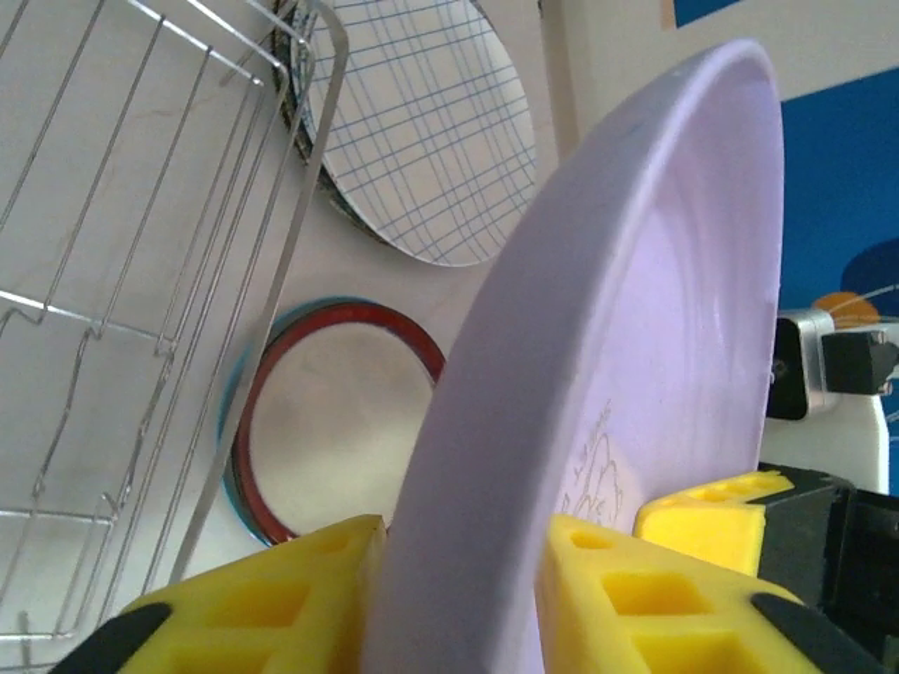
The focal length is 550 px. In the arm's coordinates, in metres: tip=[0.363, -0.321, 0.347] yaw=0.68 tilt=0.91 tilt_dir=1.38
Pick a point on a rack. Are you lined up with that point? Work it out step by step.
Rack: pixel (151, 176)
Spot straight below the gripper: (80, 433)
Gap right in the picture ≈ 0.031 m
Gap up in the picture ≈ 0.163 m
Picture right, in the arm's axes = (cos(yaw), sin(yaw)) = (cos(0.68), sin(0.68)) = (0.778, 0.629)
Picture up, in the arm's axes = (-sin(yaw), cos(yaw)) = (-0.629, 0.778)
Move = gap right × picture right + gap up × picture up = 0.031 × (0.778, 0.629) + 0.163 × (-0.629, 0.778) = (-0.078, 0.146) m
New position = tip + move = (0.363, -0.321) + (-0.078, 0.146) = (0.285, -0.175) m
Distance to move = √((-0.078)² + 0.146²) = 0.166 m
Lined up (within 0.02 m)? 0.166 ≥ 0.02, so no
